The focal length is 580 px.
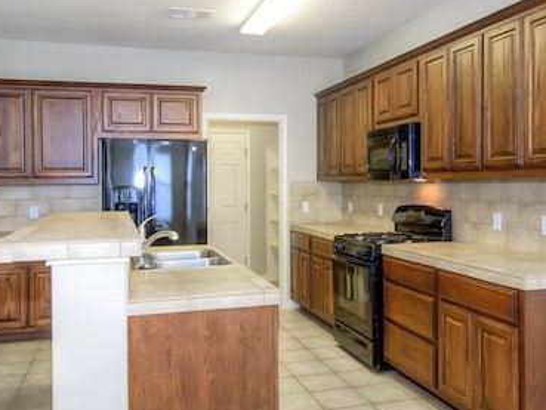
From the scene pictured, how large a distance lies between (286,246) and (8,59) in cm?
321

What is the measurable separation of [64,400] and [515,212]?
9.27ft

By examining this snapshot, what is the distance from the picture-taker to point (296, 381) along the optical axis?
3.86 metres

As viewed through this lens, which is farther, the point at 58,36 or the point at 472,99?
the point at 58,36

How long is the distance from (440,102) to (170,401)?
265 centimetres

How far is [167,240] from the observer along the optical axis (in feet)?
16.9

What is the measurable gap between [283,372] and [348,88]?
103 inches

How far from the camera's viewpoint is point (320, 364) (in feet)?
13.9

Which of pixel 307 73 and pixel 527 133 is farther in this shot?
pixel 307 73

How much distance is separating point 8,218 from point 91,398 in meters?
3.80

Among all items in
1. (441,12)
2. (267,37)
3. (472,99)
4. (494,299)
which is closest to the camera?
(494,299)

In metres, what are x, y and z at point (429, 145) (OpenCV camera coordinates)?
(1.06, -0.40, 3.96)

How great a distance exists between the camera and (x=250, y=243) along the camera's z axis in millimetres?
7853

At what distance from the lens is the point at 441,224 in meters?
4.23

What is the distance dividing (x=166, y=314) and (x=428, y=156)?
2.49m

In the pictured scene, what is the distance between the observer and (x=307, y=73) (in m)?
6.17

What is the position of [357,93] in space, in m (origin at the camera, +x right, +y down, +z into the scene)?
(0.73, -0.96, 5.10)

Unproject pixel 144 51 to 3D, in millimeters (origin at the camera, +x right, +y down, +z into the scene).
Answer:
(-1242, -1476, 5637)

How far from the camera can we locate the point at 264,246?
796 centimetres

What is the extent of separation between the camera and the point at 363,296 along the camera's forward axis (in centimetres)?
411

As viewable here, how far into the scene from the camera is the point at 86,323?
1.98 metres

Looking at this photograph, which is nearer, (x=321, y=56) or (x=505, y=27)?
(x=505, y=27)

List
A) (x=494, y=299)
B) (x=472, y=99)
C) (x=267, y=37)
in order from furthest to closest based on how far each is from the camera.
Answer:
(x=267, y=37), (x=472, y=99), (x=494, y=299)
